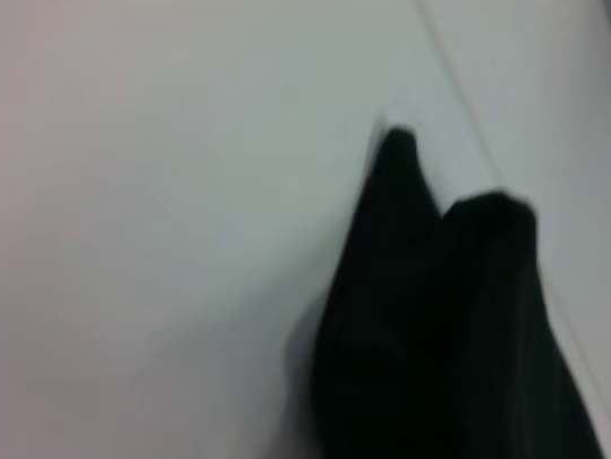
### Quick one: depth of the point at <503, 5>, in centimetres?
48 centimetres

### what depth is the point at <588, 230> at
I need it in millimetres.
556 millimetres

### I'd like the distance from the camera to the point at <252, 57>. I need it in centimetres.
23 centimetres

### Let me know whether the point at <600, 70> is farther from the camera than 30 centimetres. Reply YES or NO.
YES

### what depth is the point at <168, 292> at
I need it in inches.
7 inches

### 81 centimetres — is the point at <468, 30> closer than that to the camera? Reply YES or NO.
YES

